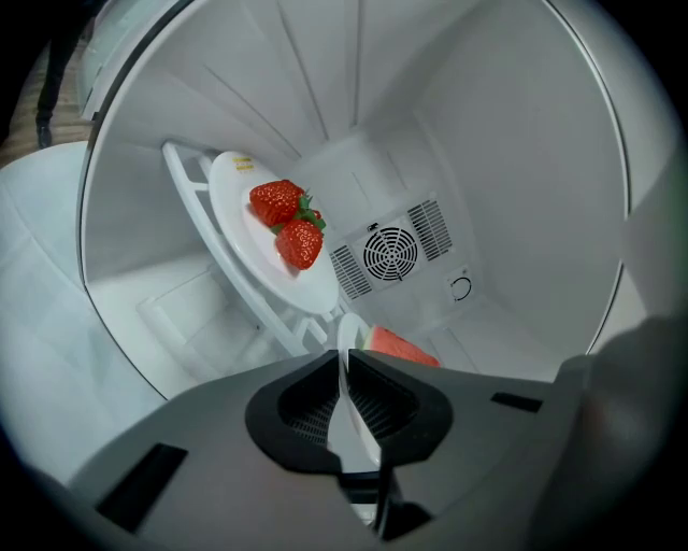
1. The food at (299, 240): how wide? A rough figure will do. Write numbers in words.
twenty-nine millimetres
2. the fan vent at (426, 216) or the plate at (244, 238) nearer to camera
the plate
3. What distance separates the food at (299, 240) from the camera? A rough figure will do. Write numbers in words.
ninety-eight millimetres
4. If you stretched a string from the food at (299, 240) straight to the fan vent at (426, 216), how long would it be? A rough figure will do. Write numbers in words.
one hundred ninety-one millimetres
